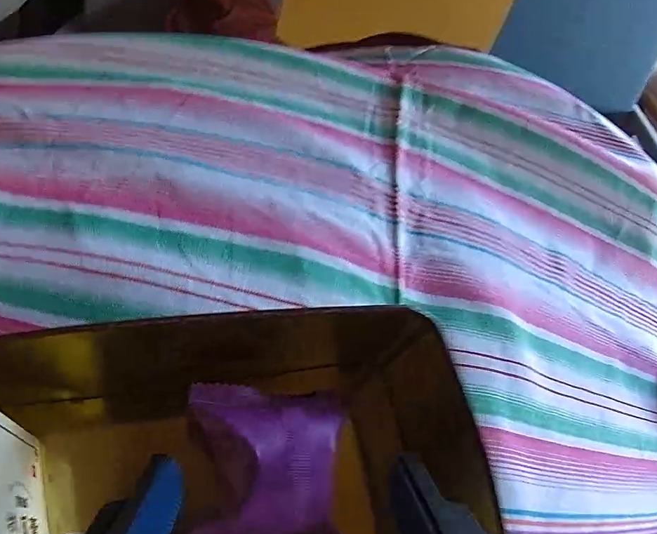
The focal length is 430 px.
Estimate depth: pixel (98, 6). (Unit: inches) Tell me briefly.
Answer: 24.7 inches or so.
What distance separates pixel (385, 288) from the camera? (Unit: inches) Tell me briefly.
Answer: The depth is 8.5 inches.
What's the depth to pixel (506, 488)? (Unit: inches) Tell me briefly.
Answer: Looks like 6.7 inches.
